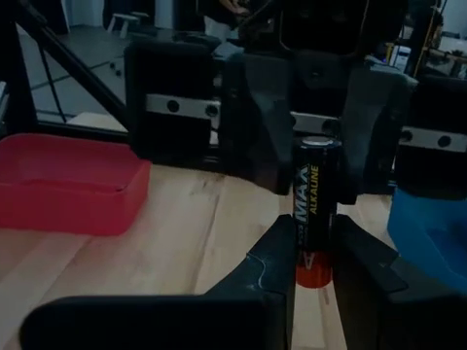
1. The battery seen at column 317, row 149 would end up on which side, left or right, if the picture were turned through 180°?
left
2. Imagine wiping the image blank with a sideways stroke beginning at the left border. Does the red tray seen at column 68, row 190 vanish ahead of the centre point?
yes
